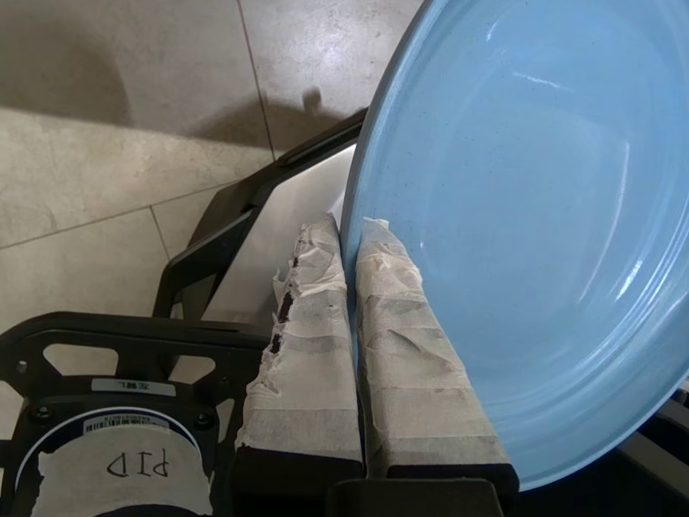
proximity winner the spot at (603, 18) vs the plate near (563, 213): the spot at (603, 18)
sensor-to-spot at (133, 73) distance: 59.7 centimeters
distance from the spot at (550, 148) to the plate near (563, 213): 2.6 centimeters
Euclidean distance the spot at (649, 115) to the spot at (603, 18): 4.4 centimeters
